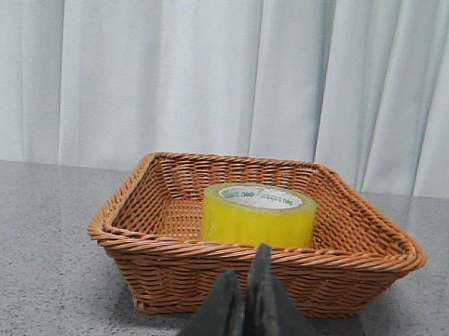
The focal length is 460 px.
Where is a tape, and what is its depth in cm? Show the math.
Position in the image: (243, 213)
Edge pixels: (202, 210), (314, 218)
Span in the image = √((314 − 202)² + (218 − 210)²) = 112 px
True span ≈ 10.5 cm
Depth = focal length × true span / span in the image = 460 × 10.5 / 112 = 43.1 cm
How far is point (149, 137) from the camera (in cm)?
77.1
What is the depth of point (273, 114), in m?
0.77
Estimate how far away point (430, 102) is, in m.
0.80
